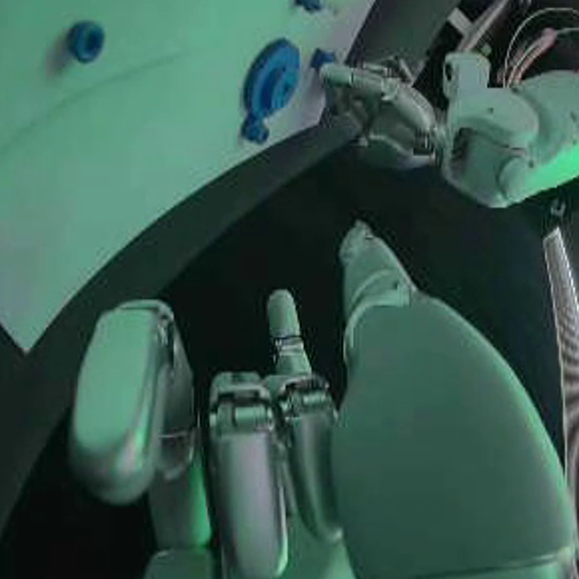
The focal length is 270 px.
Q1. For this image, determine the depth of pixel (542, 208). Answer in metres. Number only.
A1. 2.05

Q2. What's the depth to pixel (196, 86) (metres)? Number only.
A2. 0.17

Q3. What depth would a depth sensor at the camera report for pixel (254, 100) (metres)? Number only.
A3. 0.22

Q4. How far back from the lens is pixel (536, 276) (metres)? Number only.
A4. 1.55

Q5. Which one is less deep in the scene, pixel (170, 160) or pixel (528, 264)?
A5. pixel (170, 160)

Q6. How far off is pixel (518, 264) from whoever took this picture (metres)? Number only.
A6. 1.49

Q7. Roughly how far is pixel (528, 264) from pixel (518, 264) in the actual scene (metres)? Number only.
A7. 0.23

